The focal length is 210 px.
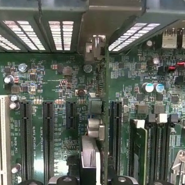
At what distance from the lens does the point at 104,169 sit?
120 millimetres

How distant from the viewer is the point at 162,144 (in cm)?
19.7

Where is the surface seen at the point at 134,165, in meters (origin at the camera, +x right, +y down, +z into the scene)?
(0.038, 0.067, 0.189)

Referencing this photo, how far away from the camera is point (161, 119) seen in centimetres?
18.1

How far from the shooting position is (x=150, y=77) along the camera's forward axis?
0.197 m

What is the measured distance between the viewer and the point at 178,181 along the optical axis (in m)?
0.202

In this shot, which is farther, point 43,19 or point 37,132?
point 37,132

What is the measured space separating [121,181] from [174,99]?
119 mm

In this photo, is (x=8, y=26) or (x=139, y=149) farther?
(x=139, y=149)

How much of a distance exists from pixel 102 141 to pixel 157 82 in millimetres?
94

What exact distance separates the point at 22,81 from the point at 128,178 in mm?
123

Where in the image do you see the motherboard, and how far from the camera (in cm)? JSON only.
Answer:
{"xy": [58, 105], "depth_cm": 18.7}

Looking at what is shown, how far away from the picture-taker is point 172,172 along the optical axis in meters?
0.201

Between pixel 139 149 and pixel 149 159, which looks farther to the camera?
pixel 149 159

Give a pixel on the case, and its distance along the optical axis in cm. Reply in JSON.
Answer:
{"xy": [16, 31], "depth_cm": 11.0}

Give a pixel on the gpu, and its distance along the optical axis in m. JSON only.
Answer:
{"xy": [92, 168], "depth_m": 0.118}

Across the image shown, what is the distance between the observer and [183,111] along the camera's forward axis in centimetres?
20.2

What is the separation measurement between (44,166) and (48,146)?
0.76 inches

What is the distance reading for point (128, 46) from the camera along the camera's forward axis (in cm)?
16.3

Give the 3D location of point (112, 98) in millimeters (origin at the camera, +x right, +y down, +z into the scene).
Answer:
(18, 6, 193)
